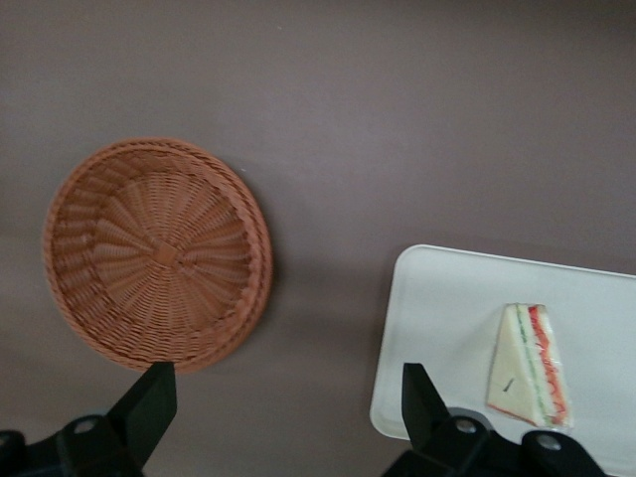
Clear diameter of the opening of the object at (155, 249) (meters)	0.274m
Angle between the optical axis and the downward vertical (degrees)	7 degrees
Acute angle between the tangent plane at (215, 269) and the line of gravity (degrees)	89 degrees
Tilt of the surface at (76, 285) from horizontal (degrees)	58 degrees
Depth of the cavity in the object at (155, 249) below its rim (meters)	0.045m
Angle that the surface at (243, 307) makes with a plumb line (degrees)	33 degrees
